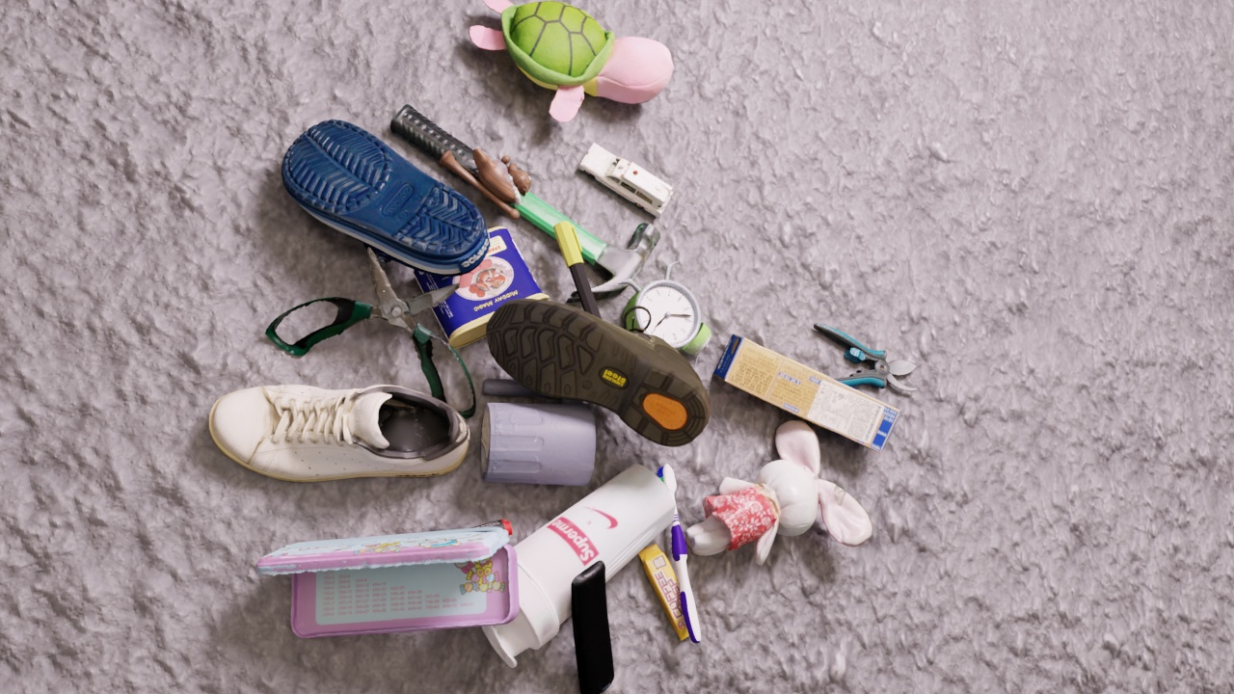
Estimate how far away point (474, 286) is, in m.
0.904
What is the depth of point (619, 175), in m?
1.014
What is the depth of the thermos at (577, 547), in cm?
86.5
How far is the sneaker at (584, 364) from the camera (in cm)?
90.3
